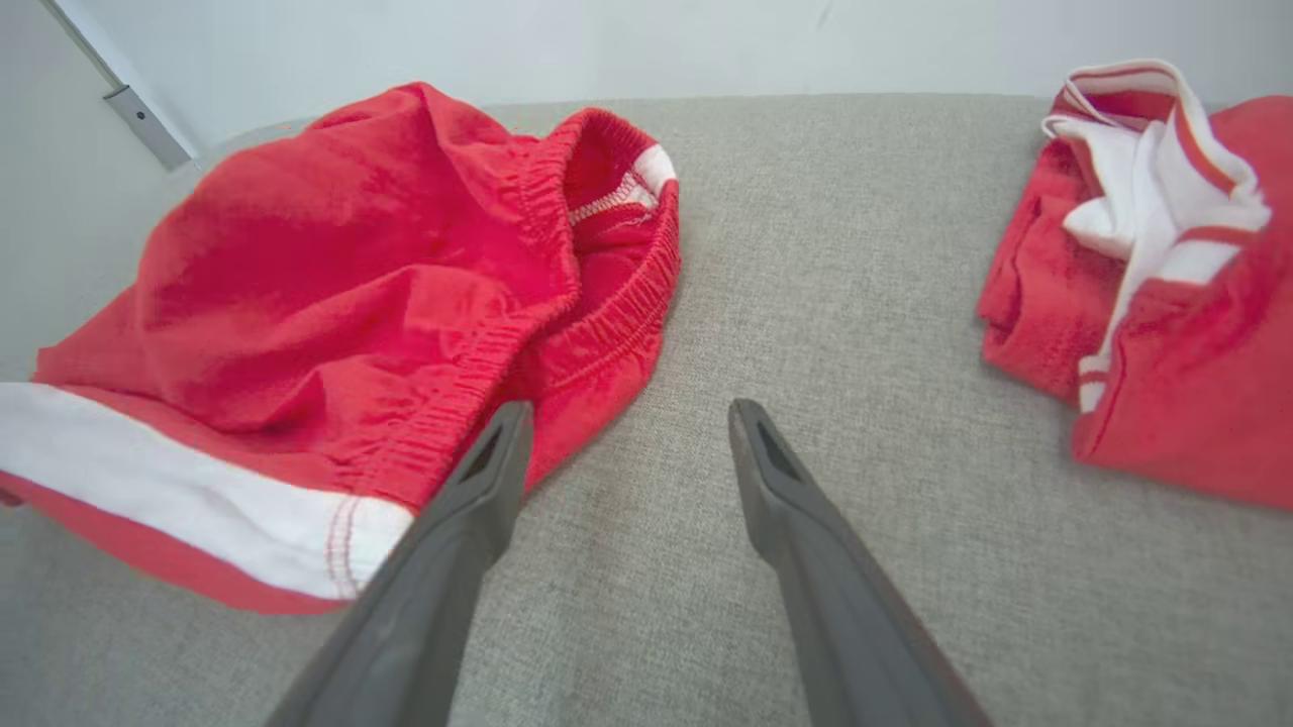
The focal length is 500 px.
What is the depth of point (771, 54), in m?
0.442
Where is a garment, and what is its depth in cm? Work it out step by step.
Position in the image: (410, 269)
Edges: (139, 567), (597, 110)
Apparent size = sqrt((597 - 139)^2 + (567 - 110)^2) = 647 px
True size: about 19.2 cm
Depth = focal length * true size / apparent size = 500 * 19.2 / 647 = 14.8 cm
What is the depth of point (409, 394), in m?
0.142
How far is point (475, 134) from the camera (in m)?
0.182
